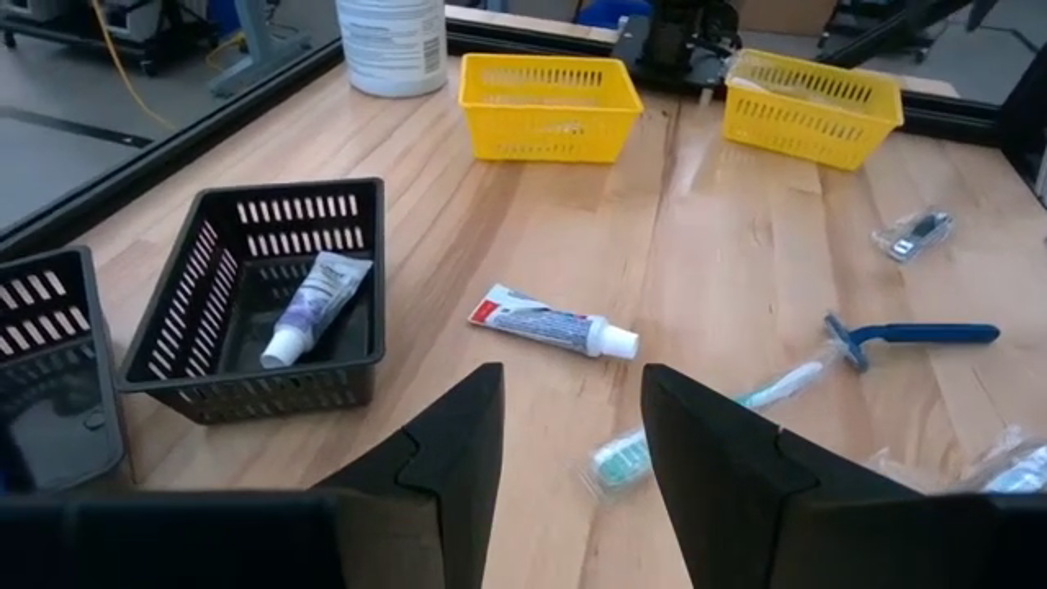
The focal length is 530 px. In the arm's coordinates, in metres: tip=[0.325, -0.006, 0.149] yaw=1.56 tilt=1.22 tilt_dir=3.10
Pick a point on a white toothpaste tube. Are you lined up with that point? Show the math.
White toothpaste tube: pixel (553, 323)
Going straight down, the gripper lands: below the picture
Offset right in the picture ≈ 0.015 m
Offset up in the picture ≈ 0.158 m
Picture right, in the arm's axes = (cos(yaw), sin(yaw)) = (cos(1.56), sin(1.56)) = (0.011, 1.000)
Picture up, in the arm's axes = (-sin(yaw), cos(yaw)) = (-1.000, 0.011)
Move = offset right · picture right + offset up · picture up = 0.015 · (0.011, 1.000) + 0.158 · (-1.000, 0.011) = (-0.158, 0.017) m
New position = tip + move = (0.325, -0.006) + (-0.158, 0.017) = (0.167, 0.011) m
Length of the move = √((-0.158)² + 0.017²) = 0.159 m
Lined up (within 0.02 m)? 0.159 ≥ 0.02, so no
